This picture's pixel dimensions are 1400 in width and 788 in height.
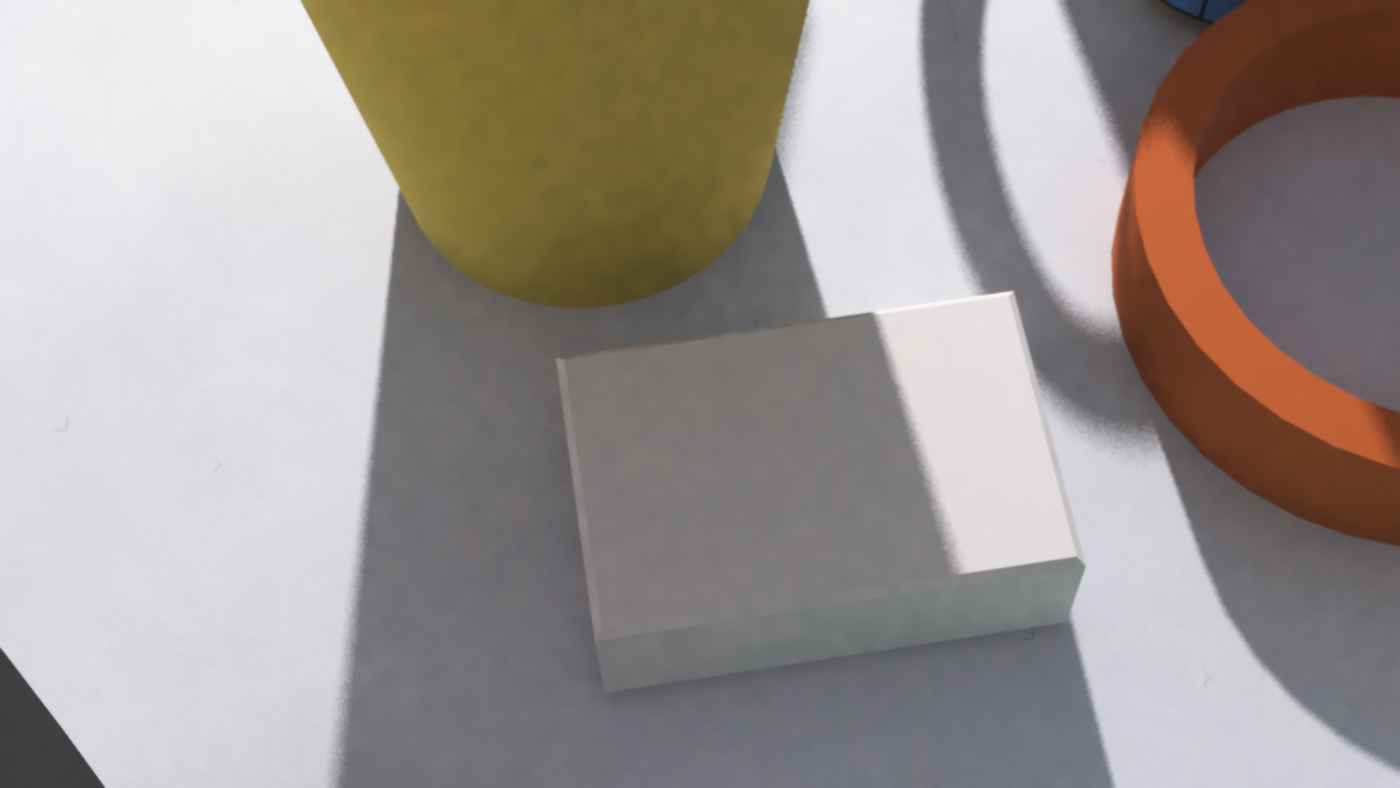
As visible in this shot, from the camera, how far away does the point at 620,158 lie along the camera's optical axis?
11.51 inches

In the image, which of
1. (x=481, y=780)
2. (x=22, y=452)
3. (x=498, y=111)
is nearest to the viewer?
(x=498, y=111)

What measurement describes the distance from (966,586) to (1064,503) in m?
0.019

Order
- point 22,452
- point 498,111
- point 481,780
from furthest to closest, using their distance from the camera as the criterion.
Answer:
point 22,452, point 481,780, point 498,111

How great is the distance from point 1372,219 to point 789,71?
4.12 inches

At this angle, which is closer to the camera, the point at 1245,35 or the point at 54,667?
the point at 54,667

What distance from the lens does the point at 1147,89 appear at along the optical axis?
1.171ft

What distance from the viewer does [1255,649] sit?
308 mm

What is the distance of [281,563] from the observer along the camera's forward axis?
12.55 inches

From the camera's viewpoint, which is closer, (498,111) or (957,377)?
(498,111)

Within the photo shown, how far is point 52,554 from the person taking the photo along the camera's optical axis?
320 mm

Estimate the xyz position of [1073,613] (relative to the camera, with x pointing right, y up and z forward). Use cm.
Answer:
(5.6, -3.3, 31.1)

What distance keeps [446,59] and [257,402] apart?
87 millimetres

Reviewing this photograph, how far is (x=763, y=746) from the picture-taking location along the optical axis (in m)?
0.303

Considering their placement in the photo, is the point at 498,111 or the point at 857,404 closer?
the point at 498,111

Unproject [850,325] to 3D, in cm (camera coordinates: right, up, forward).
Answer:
(2.3, 1.0, 30.9)

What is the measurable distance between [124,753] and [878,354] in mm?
126

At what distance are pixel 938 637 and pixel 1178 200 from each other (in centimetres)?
7.7

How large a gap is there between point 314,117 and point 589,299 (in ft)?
0.207

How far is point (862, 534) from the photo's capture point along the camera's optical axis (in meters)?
0.293

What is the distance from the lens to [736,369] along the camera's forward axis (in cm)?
30.6

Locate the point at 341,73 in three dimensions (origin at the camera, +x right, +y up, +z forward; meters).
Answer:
(-0.052, 0.047, 0.301)

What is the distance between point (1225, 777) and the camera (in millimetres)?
299
